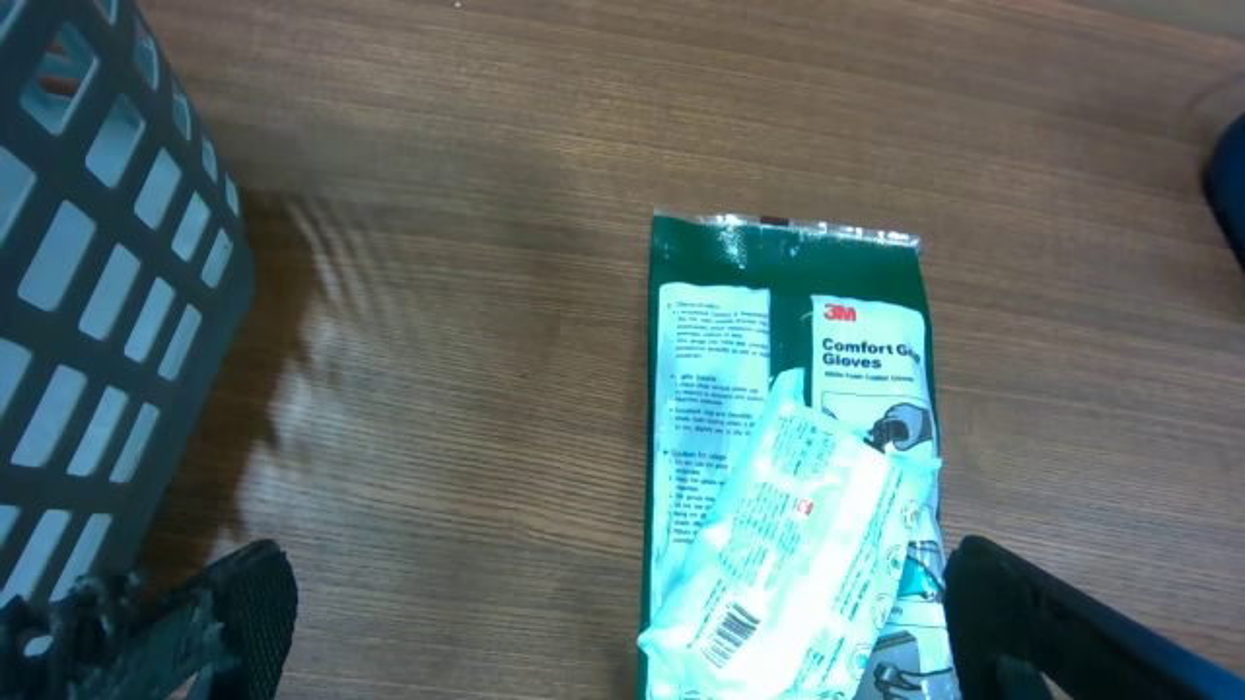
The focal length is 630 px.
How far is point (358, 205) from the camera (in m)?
0.30
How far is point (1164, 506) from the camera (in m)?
0.30
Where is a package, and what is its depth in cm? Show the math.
Location: (771, 615)
Edge pixels: (710, 511), (891, 606)
Span in pixels = √((891 − 710)² + (606 − 511)²) = 204 px
Real span ≈ 7.3 cm
Depth = focal length × real span ÷ span in pixels = 630 × 7.3 ÷ 204 = 22.5 cm
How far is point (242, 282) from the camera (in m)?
0.26
